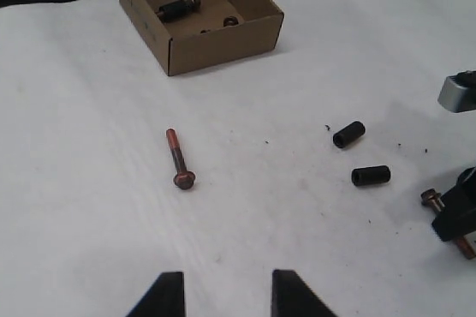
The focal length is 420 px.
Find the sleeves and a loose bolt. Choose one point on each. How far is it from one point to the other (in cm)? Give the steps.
Sleeves: pixel (349, 134), depth ≈ 44.5 cm
Loose bolt: pixel (180, 158), depth ≈ 39.9 cm
Offset across the image ≈ 17.6 cm
Depth offset = 44.5 − 39.9 = 4.6 cm
Distance = √(offset across the image² + depth offset²) = √(17.6² + 4.6²) = 18.2 cm
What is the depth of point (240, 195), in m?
0.395
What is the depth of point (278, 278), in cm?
11.0
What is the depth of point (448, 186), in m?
0.442
